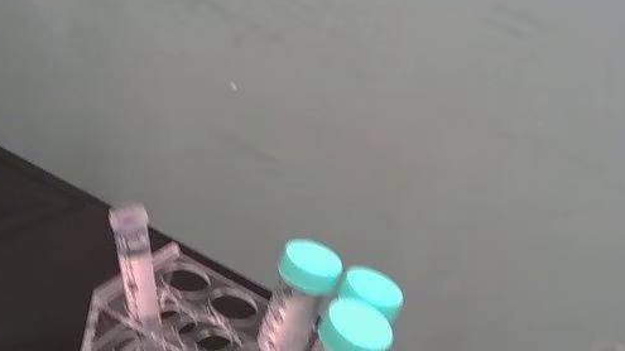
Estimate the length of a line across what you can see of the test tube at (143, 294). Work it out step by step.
Physical size ≈ 1.6 cm
Endpoints: (125, 297), (156, 293)
Size in the image = √((156 − 125)² + (297 − 293)²) = 31 px
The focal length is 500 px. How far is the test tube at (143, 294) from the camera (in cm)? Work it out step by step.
Distance = focal length × physical size ÷ size in the image = 500 × 1.6 ÷ 31 = 25.8 cm
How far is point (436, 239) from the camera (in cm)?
74.9
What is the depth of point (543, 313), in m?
0.728
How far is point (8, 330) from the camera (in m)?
0.313
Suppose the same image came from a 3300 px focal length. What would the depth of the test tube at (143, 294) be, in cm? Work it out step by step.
Distance = focal length × physical size ÷ size in the image = 3300 × 1.6 ÷ 31 = 170.3 cm
